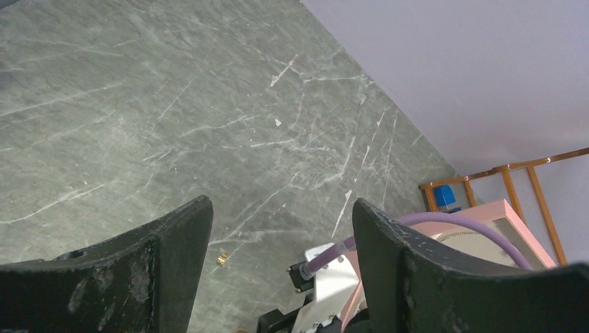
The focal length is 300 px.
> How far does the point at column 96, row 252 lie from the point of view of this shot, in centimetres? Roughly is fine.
8 cm.
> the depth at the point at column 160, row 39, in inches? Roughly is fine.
The camera is 16 in from the point at column 160, row 39.
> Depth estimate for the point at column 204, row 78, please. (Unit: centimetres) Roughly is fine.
Roughly 44 cm.
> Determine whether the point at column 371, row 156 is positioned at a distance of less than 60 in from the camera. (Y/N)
Y
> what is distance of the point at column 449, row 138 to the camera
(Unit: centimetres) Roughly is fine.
Roughly 70 cm.
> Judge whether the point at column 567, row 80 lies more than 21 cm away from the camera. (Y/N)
Y
